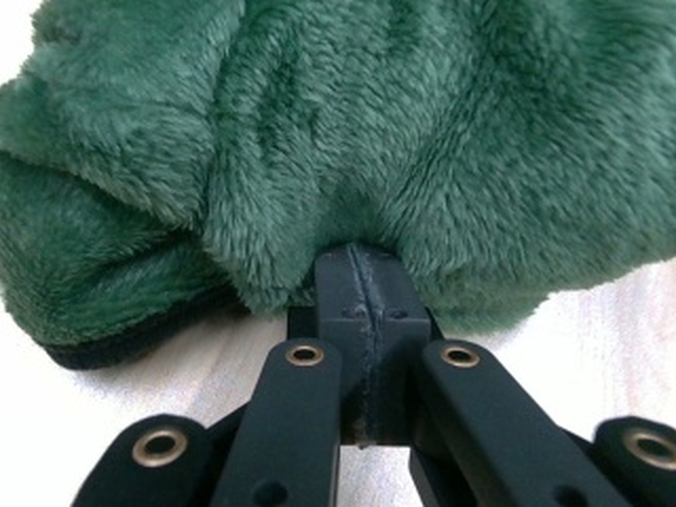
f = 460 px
What is the depth value of the plush seen at (372, 127)?
a: 19.4 cm b: 9.5 cm c: 4.6 cm d: 2.3 cm
-> b
Out of the spot at pixel (674, 49) and the spot at pixel (579, 472), which one is the farther away?
a: the spot at pixel (674, 49) b: the spot at pixel (579, 472)
-> a
The spot at pixel (222, 49) — depth?
a: 9.0 cm b: 20.0 cm c: 13.4 cm d: 29.8 cm
-> a
From where this photo was taken, how far away is the spot at pixel (195, 144)?
a: 9.2 cm b: 4.3 cm
-> a
Could you estimate how far the spot at pixel (484, 41) is from the camera?
a: 43.9 cm b: 9.3 cm c: 4.3 cm d: 20.2 cm
-> b
The spot at pixel (562, 279) vs the spot at pixel (353, 415): how much deeper into the scene is the first?
a: 6.1 cm b: 2.8 cm
-> b
Distance from the plush seen at (372, 127) to the spot at pixel (353, 415)?
a: 1.4 cm b: 5.6 cm c: 2.8 cm d: 11.2 cm
-> b
